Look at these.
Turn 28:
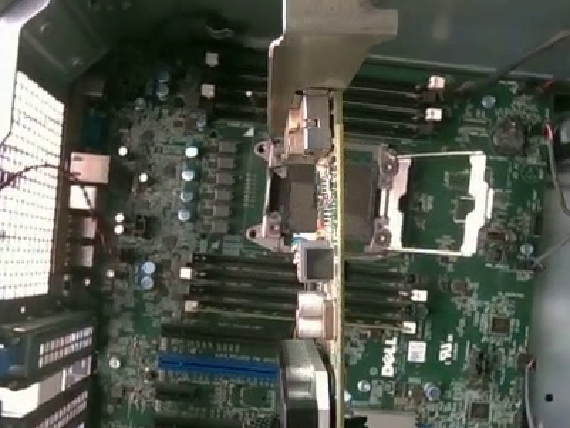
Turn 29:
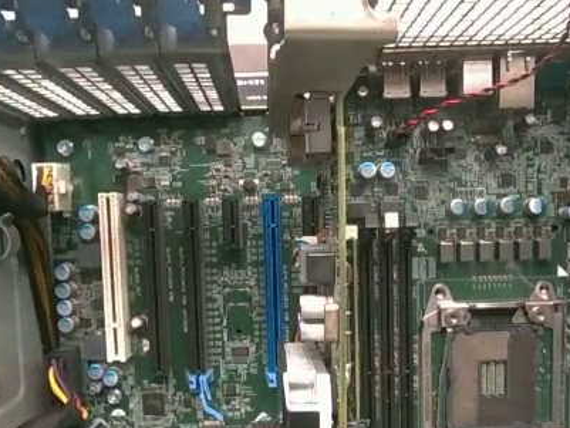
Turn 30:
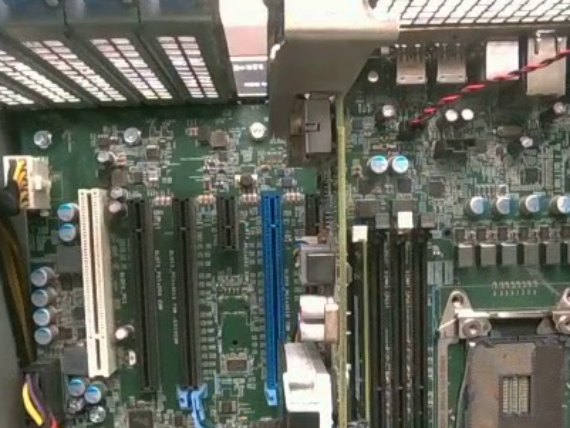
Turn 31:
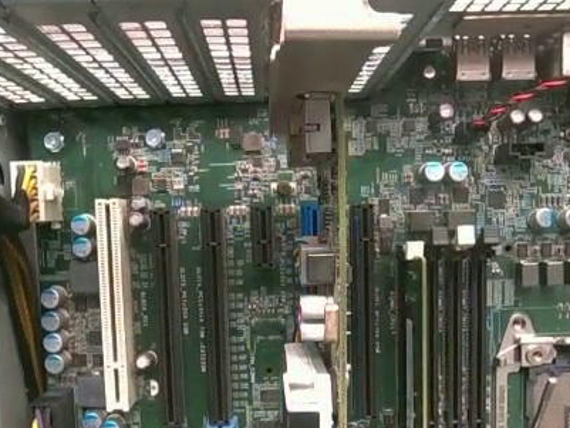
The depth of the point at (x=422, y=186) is 9in.
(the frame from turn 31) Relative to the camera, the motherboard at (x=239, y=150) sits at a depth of 9in.
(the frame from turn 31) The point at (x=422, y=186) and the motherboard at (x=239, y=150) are 3in apart.
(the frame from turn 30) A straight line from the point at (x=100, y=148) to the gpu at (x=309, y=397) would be 7in long.
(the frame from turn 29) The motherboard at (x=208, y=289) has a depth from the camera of 11in.
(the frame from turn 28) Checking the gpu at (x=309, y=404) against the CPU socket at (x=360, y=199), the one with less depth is the gpu.
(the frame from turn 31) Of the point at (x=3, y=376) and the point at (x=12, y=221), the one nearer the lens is the point at (x=12, y=221).
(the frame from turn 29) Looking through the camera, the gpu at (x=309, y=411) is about 5in away.
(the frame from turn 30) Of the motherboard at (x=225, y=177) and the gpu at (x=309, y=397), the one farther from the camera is the motherboard.
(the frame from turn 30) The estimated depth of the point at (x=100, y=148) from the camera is 10in.
